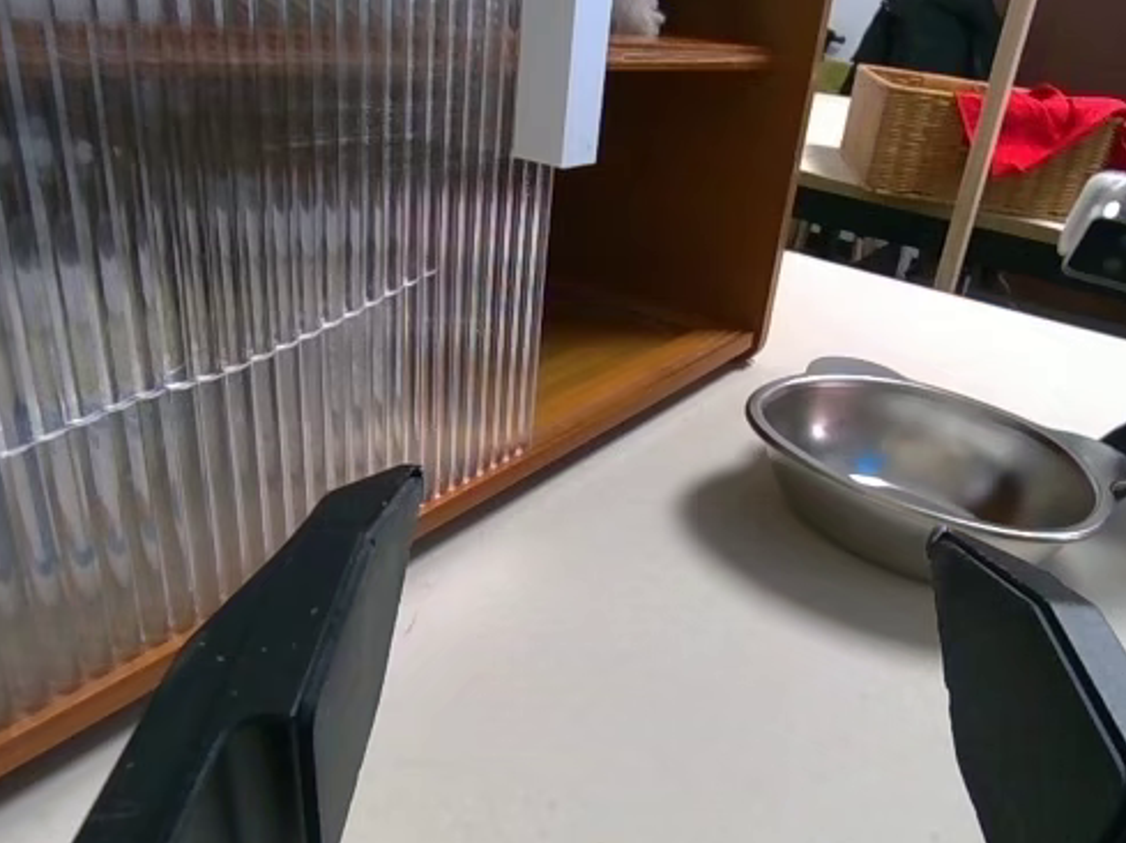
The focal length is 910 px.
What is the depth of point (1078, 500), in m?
0.345
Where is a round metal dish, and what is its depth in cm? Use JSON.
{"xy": [924, 447], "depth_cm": 41.1}
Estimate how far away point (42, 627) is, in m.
0.211
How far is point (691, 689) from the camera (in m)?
0.283
